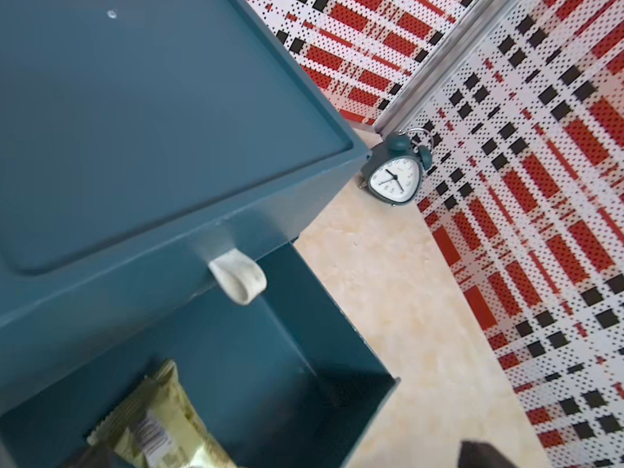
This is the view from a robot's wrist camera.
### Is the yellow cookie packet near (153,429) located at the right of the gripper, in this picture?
no

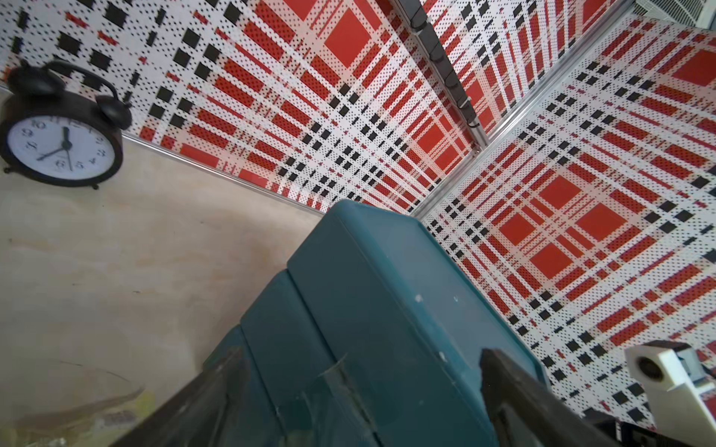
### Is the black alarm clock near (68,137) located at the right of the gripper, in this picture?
no

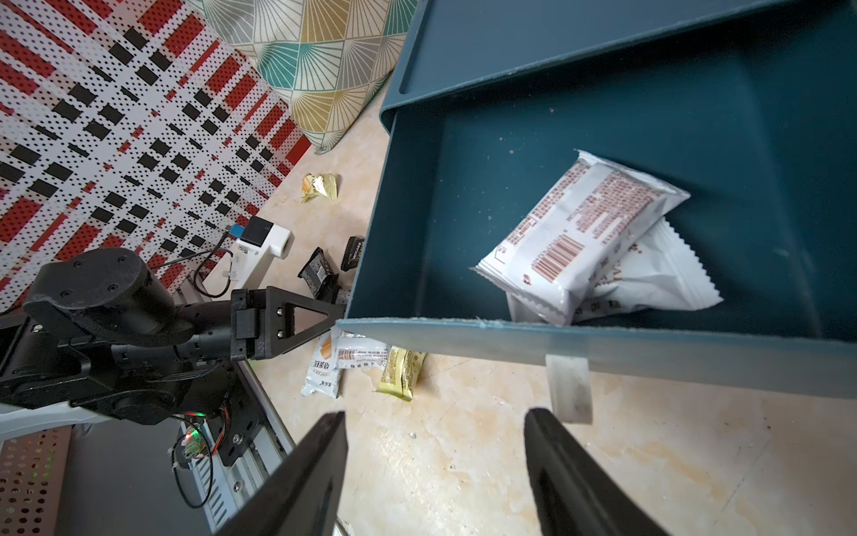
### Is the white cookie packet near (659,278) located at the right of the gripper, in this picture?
yes

